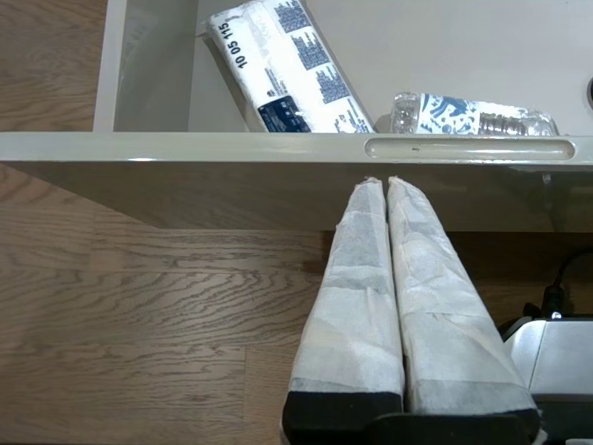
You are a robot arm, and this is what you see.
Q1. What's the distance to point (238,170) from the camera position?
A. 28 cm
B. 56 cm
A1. A.

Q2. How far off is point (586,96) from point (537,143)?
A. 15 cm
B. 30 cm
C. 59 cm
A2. B.

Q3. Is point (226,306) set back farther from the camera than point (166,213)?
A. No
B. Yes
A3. B.

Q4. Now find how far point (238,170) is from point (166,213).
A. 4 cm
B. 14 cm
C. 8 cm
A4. B.

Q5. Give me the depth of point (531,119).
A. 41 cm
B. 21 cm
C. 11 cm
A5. A.

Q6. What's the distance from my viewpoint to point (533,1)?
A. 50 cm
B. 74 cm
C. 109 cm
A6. A.

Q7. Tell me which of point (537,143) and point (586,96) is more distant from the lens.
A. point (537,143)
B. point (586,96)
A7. B.

